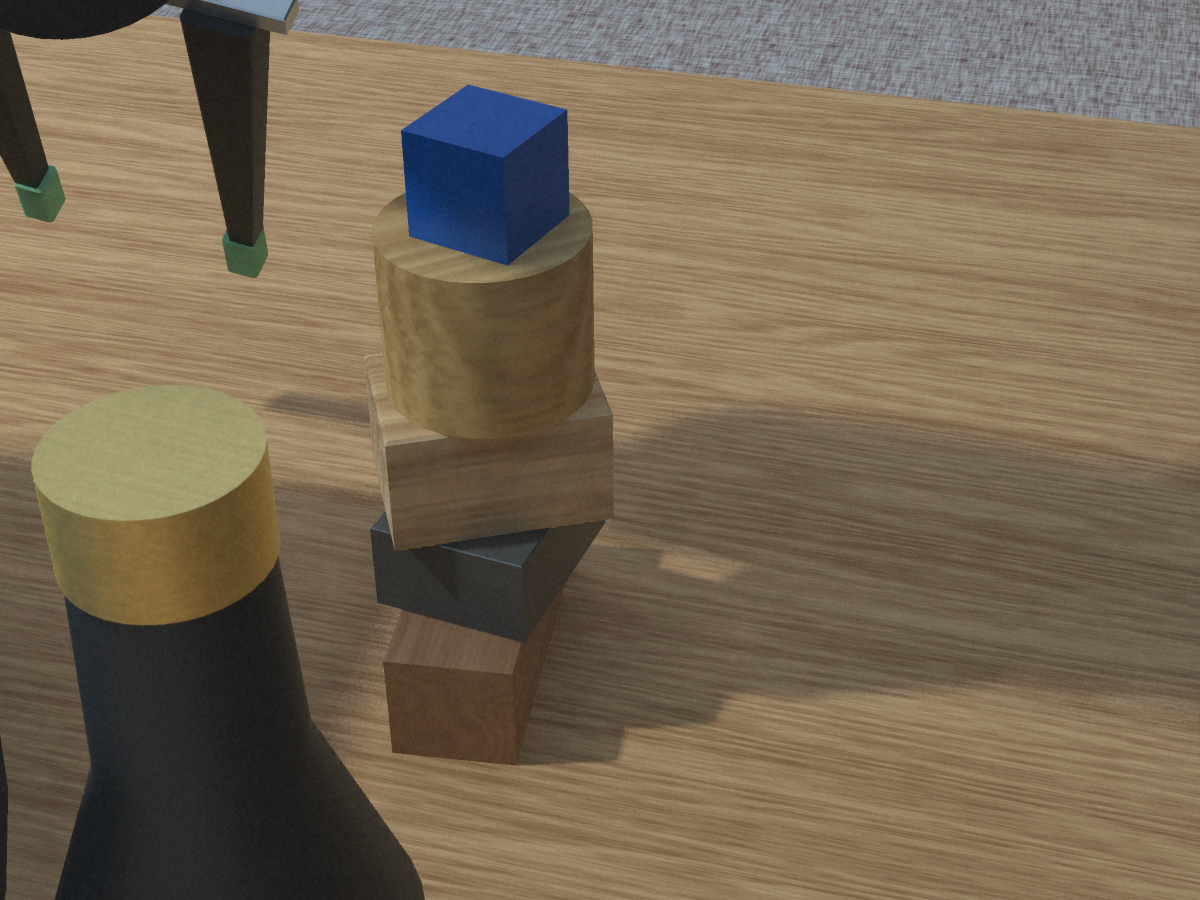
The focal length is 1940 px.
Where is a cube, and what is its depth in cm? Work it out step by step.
Location: (486, 173)
Endpoints: (483, 88), (487, 259)
Apparent span = sqrt((487 - 483)**2 + (259 - 88)**2) = 171 px
Real span ~ 4.4 cm
Distance from the camera = focal length * real span / apparent span = 1940 * 4.4 / 171 = 49.9 cm
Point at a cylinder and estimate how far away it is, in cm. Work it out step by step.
Location: (486, 329)
Endpoints: (379, 316), (593, 313)
Apparent span = sqrt((593 - 379)**2 + (316 - 313)**2) = 214 px
Real span ~ 5.3 cm
Distance from the camera = focal length * real span / apparent span = 1940 * 5.3 / 214 = 48.0 cm
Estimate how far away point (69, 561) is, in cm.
24.7
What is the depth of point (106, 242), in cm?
76.0
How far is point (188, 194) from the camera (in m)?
0.792
